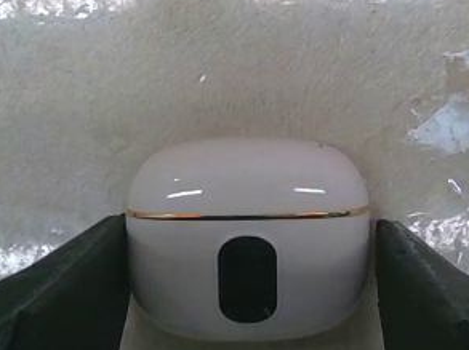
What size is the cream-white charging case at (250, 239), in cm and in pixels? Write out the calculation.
Real span ≈ 5.1 cm
Opposite edges: (128, 239), (367, 239)
Apparent span = 367 - 128 = 239 px
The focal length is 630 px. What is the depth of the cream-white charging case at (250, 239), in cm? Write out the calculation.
Distance = focal length × real span / apparent span = 630 × 5.1 / 239 = 13.4 cm
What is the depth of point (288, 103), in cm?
15.0
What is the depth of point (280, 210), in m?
0.128
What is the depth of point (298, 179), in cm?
13.0
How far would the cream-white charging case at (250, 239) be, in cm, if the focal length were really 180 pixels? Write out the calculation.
Distance = focal length × real span / apparent span = 180 × 5.1 / 239 = 3.8 cm
